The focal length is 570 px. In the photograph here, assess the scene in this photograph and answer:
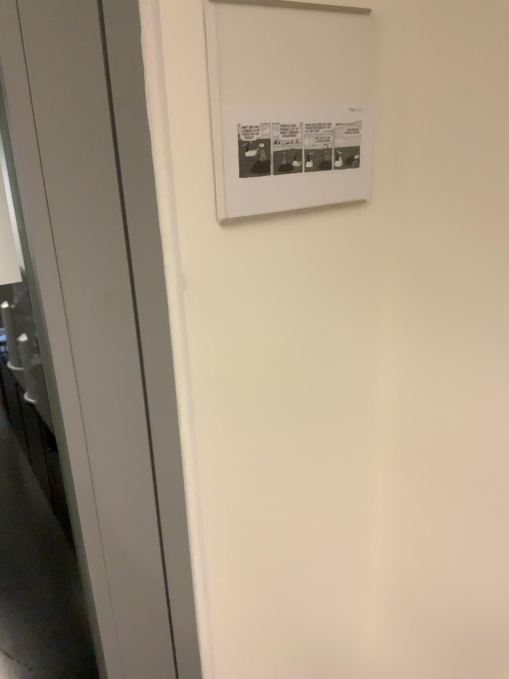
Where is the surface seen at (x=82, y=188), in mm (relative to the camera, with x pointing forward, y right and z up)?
(547, -165, 138)

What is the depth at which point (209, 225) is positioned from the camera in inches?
23.9

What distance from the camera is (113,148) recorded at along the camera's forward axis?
21.7 inches

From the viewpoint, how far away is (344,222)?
717mm

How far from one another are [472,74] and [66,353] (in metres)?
0.51

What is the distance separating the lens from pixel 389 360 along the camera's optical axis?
31.5 inches

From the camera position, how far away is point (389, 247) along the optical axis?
0.75 m

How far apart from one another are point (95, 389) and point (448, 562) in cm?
54

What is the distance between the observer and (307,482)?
812 mm

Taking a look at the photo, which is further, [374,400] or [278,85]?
[374,400]

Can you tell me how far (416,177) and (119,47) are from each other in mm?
367

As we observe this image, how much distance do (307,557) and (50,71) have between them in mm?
720

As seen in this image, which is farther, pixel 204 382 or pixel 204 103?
pixel 204 382

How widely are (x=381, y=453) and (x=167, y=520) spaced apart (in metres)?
0.34

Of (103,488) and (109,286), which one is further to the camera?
(103,488)

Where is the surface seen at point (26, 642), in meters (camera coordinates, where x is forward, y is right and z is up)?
(1.89, -0.75, -1.03)

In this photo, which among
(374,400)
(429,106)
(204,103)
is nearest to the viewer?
(204,103)

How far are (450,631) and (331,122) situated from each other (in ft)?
2.34

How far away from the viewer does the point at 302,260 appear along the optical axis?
70 centimetres

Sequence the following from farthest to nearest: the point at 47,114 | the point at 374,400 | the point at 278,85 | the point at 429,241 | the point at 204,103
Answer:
1. the point at 374,400
2. the point at 429,241
3. the point at 278,85
4. the point at 204,103
5. the point at 47,114

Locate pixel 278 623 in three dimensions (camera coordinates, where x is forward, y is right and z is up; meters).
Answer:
(0.87, 0.04, -0.45)

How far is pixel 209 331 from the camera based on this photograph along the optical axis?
649mm

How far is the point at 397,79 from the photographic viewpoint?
0.68m
